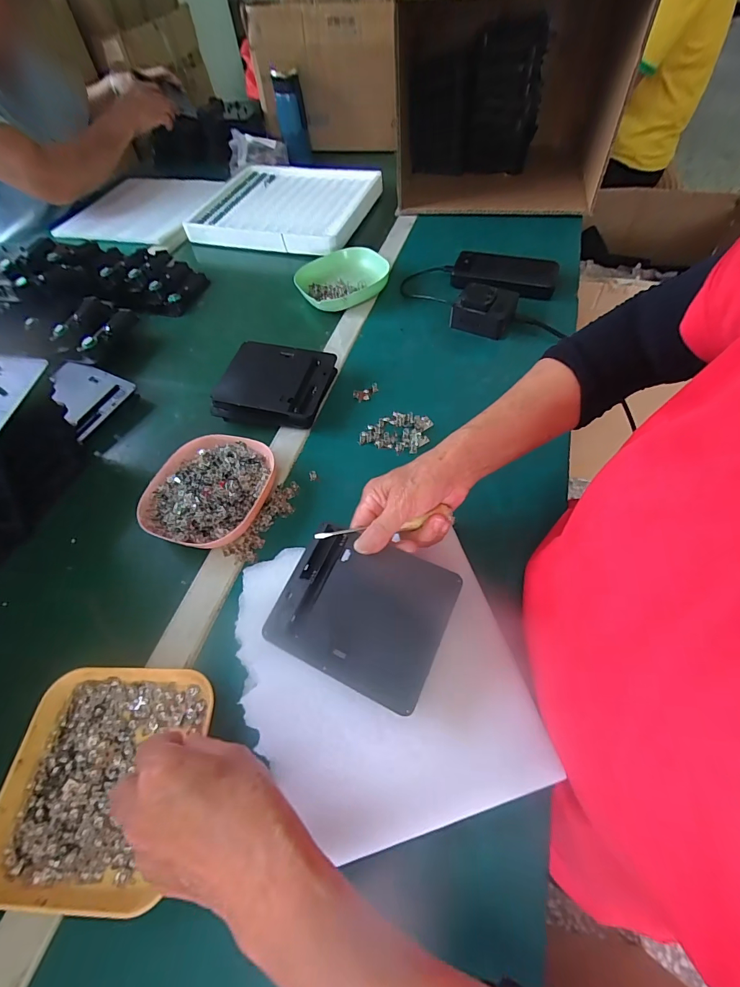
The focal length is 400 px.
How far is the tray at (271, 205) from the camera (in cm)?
82.1
